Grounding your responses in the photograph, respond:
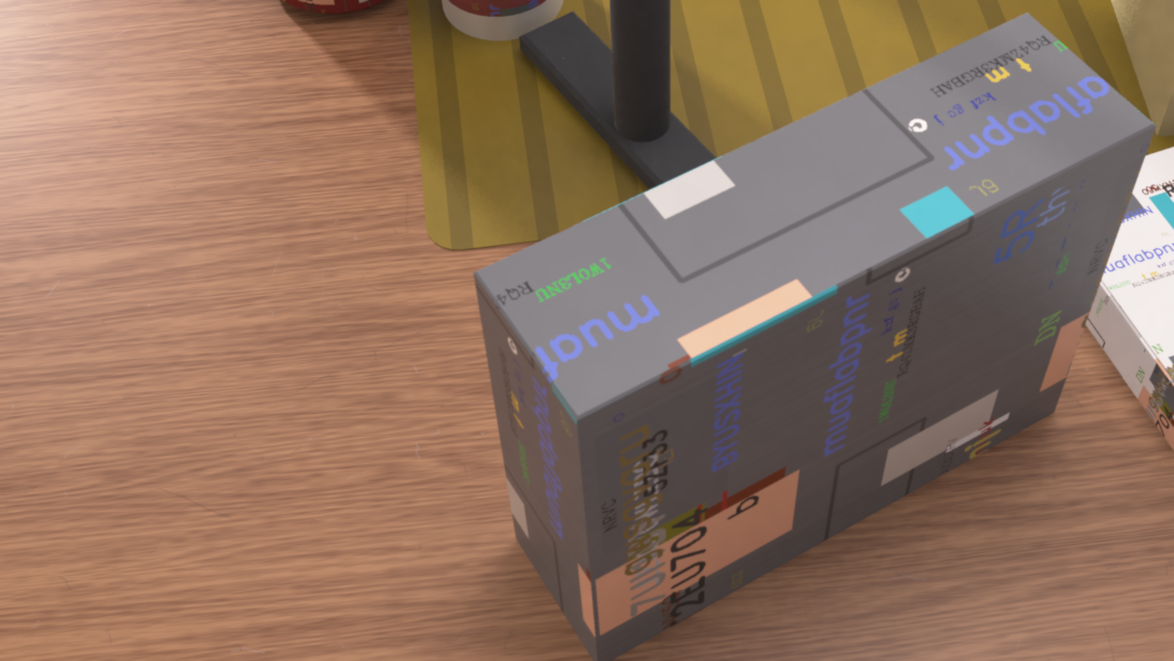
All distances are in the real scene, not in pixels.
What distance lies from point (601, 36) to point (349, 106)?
0.123 m

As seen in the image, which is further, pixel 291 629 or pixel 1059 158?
pixel 291 629

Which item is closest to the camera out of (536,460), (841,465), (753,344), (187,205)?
(753,344)

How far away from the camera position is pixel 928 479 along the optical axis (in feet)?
1.927

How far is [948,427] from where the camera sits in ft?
1.843

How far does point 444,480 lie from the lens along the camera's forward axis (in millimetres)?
600

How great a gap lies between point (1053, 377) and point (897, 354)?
4.38 inches

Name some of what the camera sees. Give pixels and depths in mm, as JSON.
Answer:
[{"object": "box", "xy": [802, 327], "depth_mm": 453}]

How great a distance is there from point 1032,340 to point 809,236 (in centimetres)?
13.0

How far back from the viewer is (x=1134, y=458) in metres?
0.593

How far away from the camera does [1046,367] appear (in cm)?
57.0

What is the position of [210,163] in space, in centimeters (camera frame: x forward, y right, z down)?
(70.4, -16.9, -7.5)

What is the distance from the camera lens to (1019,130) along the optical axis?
0.479 metres

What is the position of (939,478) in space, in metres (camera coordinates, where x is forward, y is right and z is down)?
(0.591, 0.133, 0.056)

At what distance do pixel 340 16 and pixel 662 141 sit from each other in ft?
0.602

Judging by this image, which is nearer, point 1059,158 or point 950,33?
point 1059,158

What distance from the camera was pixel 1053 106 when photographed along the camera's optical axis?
0.485m

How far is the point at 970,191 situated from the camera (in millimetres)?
465
